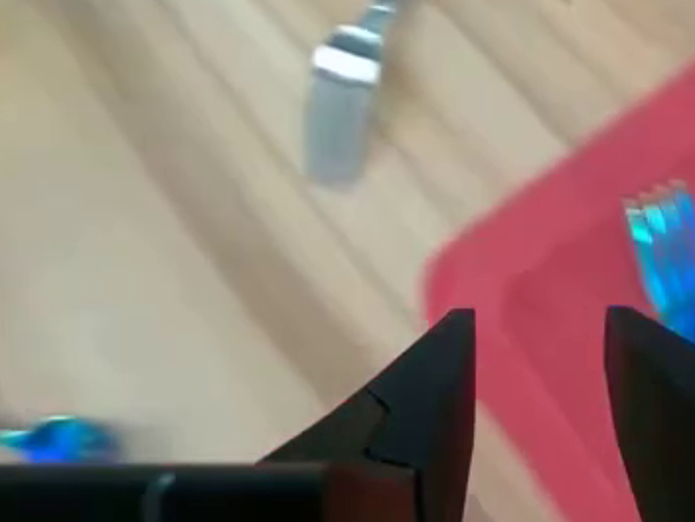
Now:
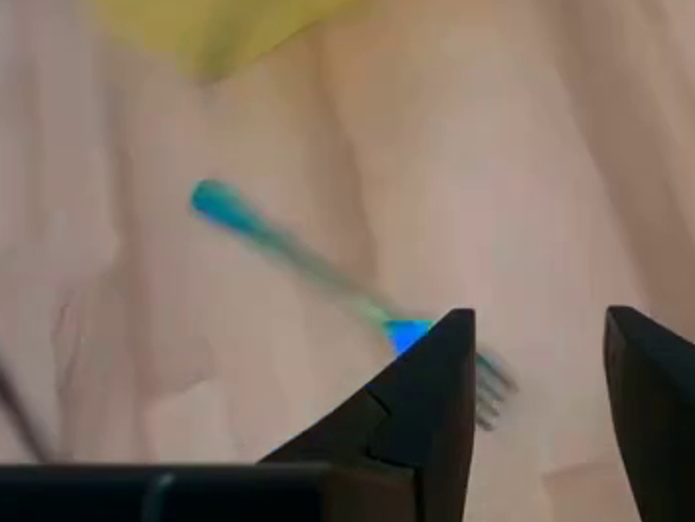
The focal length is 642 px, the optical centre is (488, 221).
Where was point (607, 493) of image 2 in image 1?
hidden
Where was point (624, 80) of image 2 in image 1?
[173, 106]
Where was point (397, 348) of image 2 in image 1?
[33, 460]
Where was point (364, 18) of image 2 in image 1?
out of view
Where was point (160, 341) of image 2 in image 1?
out of view
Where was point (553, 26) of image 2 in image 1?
[96, 76]
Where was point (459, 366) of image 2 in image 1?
on the gripper
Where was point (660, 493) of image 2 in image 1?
on the gripper
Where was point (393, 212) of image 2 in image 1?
out of view
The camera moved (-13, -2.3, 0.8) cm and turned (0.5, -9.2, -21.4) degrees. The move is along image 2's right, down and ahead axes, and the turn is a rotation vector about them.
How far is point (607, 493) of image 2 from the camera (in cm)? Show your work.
Same point in image 1: hidden, so can't triangulate
Depth ≈ 25.3 cm
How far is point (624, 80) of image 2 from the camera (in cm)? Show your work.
Same point in image 1: (173, 106)
Lens distortion: small
With the camera's turn undone = (173, 106) rotated by (-0.5, 9.2, 21.4) degrees = (348, 35)
Shift in x = 348 - 624 = -276 px
Pixels from centre = 348 - 488 = -140 px
Depth = (focal length * move right - pixels from centre * move ahead) / shift = (642 * (-13) - (-140) * 0.8) / (-276) = (-8346 - (-112)) / (-276) = -8234 / (-276) = 29.8 cm
